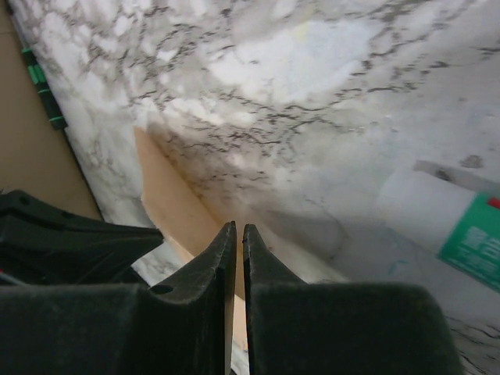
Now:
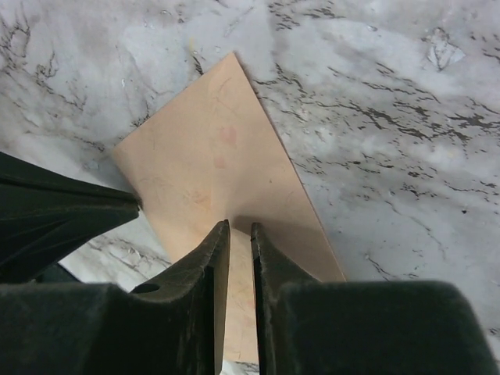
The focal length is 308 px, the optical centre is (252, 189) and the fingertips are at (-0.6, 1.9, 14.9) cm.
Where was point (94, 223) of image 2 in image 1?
[133, 249]
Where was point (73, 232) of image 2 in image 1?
[122, 257]
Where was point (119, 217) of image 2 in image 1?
[149, 244]
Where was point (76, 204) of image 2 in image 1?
[116, 238]
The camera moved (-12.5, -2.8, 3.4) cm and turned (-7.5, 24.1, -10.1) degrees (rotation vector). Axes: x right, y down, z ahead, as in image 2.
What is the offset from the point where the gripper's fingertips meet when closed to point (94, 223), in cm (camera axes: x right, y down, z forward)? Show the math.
Match in image 1: (133, 249)
Lens distortion: small
With the camera's turn undone = (133, 249) rotated by (7.5, -24.1, 10.1) degrees = (-63, 178)
Parallax in x = -63 − 94 = -157 px
Pixels from centre = -63 − 252 = -315 px
Depth = (focal length × move right − pixels from centre × move ahead) / parallax = (308 × (-12.5) − (-315) × 3.4) / (-157) = (-3850 − (-1071)) / (-157) = -2779 / (-157) = 17.7 cm
Right of the camera = (x − centre x) × depth / focal length = (94 − 252) × 17.7 / 308 = -9.1 cm
Down from the camera = (y − centre y) × depth / focal length = (223 − 189) × 17.7 / 308 = 2.0 cm
Offset = (right, down, depth) − fingertips = (-9.1, 2.0, 17.7) − (-0.6, 1.9, 14.9) = (-8.5, 0.1, 2.8) cm
Between the fingers? no
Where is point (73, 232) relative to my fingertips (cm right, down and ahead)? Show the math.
Match in image 1: (122, 257)
Lens distortion: small
With the camera's turn undone = (122, 257) rotated by (7.5, -24.1, 10.1) degrees = (-84, 186)
Parallax in x = -84 − 73 = -157 px
Pixels from centre = -84 − 252 = -336 px
Depth = (focal length × move right − pixels from centre × move ahead) / parallax = (308 × (-12.5) − (-336) × 3.4) / (-157) = (-3850 − (-1142.4)) / (-157) = -2707.6 / (-157) = 17.2 cm
Right of the camera = (x − centre x) × depth / focal length = (73 − 252) × 17.2 / 308 = -10.0 cm
Down from the camera = (y − centre y) × depth / focal length = (232 − 189) × 17.2 / 308 = 2.4 cm
Offset = (right, down, depth) − fingertips = (-10.0, 2.4, 17.2) − (-0.6, 1.9, 14.9) = (-9.4, 0.5, 2.3) cm
Between the fingers? no
